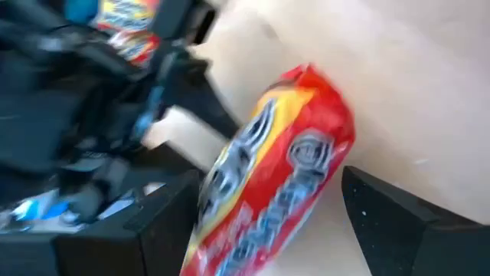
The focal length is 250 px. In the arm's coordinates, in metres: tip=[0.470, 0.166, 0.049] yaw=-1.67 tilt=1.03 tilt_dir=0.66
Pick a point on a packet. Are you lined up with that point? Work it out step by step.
Packet: at (276, 169)
Going straight down, the gripper lands at: (268, 181)
Gap right in the picture ≈ 0.016 m
Gap up in the picture ≈ 0.002 m
Picture right, in the arm's axes = (cos(yaw), sin(yaw)) = (cos(-1.67), sin(-1.67)) = (-0.099, -0.995)
Picture up, in the arm's axes = (-sin(yaw), cos(yaw)) = (0.995, -0.099)
Move = gap right · picture right + gap up · picture up = 0.016 · (-0.099, -0.995) + 0.002 · (0.995, -0.099) = (0.000, -0.016) m
Target = tip + move = (0.470, 0.166) + (0.000, -0.016) = (0.470, 0.150) m
Distance to move = √(0.000² + (-0.016)²) = 0.016 m
Lined up (within 0.02 m)? 0.016 < 0.02, so yes
